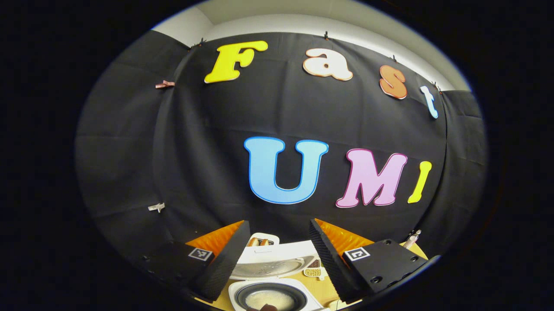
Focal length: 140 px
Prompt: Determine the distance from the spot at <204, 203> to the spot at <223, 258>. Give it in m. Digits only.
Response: 0.631

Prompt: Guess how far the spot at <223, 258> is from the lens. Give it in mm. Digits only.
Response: 66

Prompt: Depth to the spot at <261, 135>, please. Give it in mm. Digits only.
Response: 545

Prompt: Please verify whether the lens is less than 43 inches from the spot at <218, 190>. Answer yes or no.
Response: Yes

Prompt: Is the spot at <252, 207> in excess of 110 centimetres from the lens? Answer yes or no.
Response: No

